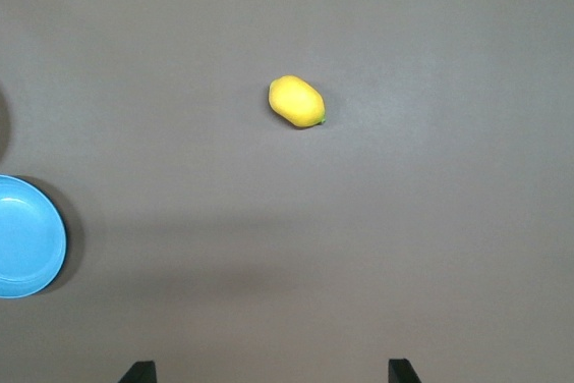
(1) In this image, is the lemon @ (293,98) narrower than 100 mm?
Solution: yes
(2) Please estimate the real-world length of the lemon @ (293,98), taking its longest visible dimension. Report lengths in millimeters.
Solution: 94 mm
